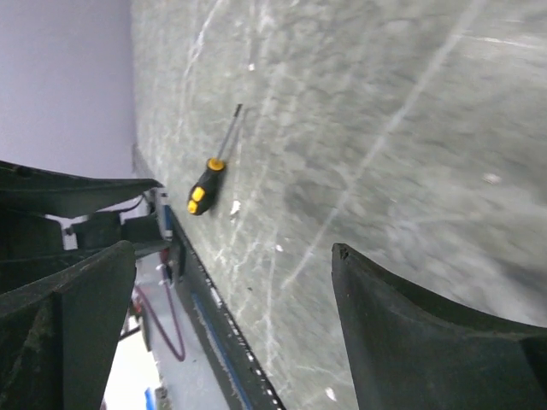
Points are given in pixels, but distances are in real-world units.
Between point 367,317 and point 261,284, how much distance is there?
0.226m

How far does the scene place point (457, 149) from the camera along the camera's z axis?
0.151 meters

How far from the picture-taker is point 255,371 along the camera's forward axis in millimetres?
364

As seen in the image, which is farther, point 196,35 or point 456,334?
point 196,35

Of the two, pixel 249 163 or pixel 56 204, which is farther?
pixel 249 163

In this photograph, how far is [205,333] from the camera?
0.486m

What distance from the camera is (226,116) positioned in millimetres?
347

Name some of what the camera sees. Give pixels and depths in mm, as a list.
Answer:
- screwdriver [206,184]: 370 mm

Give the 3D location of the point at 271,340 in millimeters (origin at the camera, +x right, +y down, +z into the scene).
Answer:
(-2, 117, 322)

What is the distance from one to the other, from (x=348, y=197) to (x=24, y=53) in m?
0.693

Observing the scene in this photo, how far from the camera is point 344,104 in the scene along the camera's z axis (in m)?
0.204

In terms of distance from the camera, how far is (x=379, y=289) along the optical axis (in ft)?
0.320

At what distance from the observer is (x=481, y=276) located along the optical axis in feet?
0.491

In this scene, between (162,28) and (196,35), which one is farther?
(162,28)

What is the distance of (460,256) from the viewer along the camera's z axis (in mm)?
156

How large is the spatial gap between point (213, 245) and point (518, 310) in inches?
12.88

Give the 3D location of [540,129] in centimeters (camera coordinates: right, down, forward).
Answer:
(8.6, -2.5, 12.6)

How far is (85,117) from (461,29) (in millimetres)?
750
